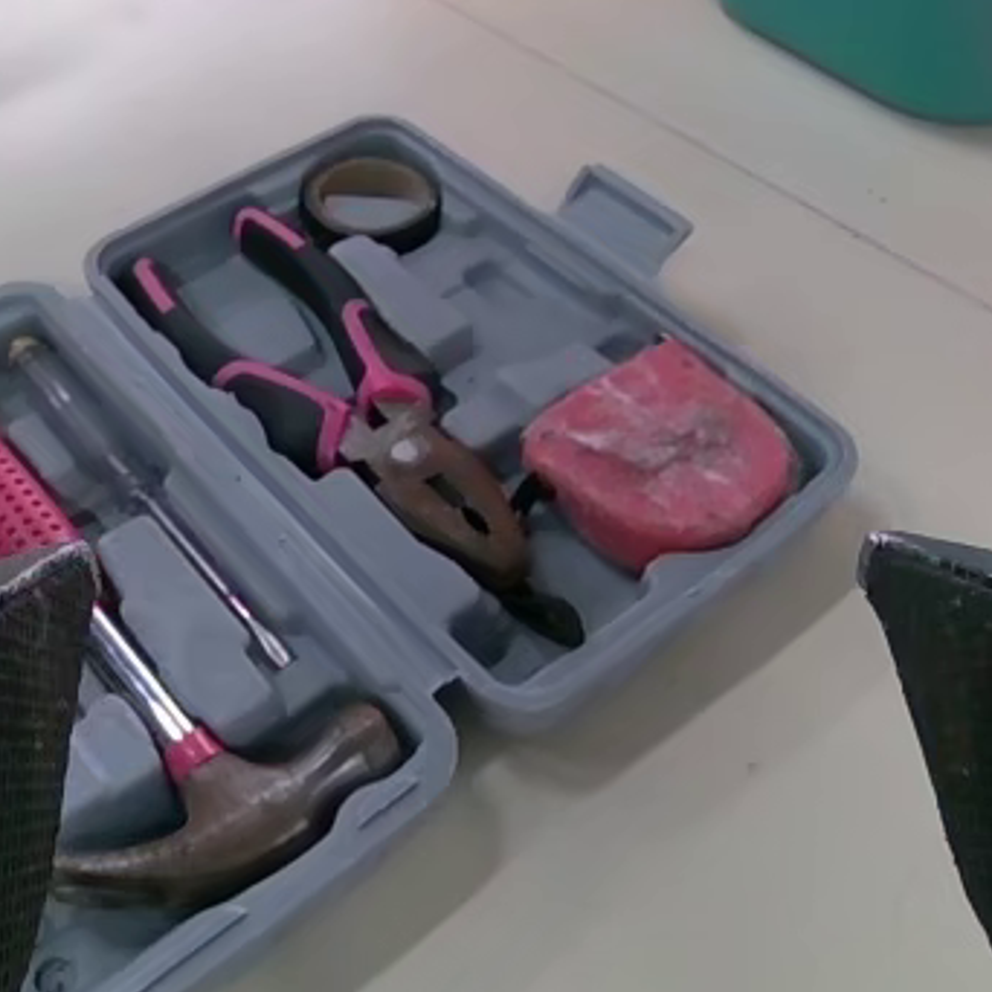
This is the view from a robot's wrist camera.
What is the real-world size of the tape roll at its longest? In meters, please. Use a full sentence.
The maximum extent of the tape roll is roughly 0.044 m.
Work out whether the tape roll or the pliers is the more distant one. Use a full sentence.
Of the tape roll and the pliers, the camera is farther from the tape roll.
